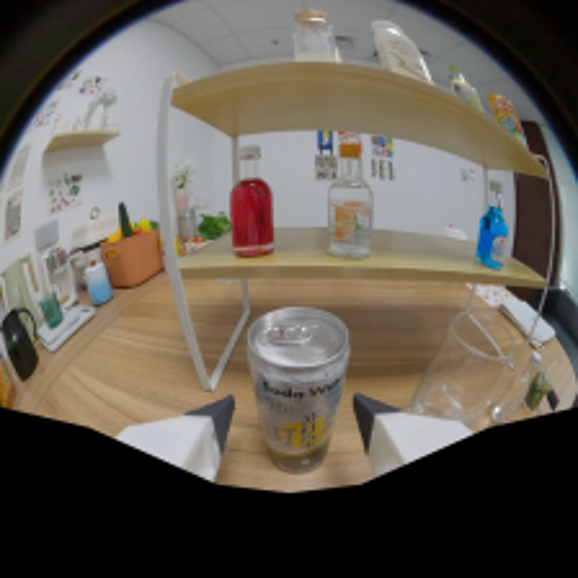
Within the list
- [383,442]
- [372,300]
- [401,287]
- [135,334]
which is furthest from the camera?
[401,287]

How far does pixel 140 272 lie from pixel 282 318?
62.7 cm

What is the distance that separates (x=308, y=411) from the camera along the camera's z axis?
0.106 meters

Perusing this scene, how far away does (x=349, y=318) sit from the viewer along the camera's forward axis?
39.3cm

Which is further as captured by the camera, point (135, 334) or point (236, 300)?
point (236, 300)

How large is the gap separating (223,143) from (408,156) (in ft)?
5.543

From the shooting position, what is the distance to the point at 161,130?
0.126 metres

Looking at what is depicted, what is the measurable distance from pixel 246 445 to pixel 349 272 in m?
0.189

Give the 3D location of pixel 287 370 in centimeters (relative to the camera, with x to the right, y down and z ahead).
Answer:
(-0.1, 3.5, 9.5)

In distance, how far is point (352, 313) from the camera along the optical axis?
1.348ft

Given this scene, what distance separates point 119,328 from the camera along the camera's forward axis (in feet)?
1.182

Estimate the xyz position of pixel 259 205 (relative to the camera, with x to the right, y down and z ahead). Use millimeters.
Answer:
(-25, -71, 177)

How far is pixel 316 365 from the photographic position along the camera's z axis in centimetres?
9.5

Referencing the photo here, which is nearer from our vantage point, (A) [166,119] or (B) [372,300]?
(A) [166,119]

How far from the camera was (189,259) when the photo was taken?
7.99 inches

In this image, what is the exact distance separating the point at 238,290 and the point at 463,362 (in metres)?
0.479

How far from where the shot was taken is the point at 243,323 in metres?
0.384

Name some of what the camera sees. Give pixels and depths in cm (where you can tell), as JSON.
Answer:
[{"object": "white wall", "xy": [298, 148], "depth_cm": 165.1}, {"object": "two-tier shelf", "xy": [362, 267], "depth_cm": 16.5}, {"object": "small blue bottle", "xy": [491, 236]}, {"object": "clear bottle", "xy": [349, 207]}, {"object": "silver can", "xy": [298, 388], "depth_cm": 9.8}, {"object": "orange pot", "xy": [132, 256], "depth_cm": 52.5}]
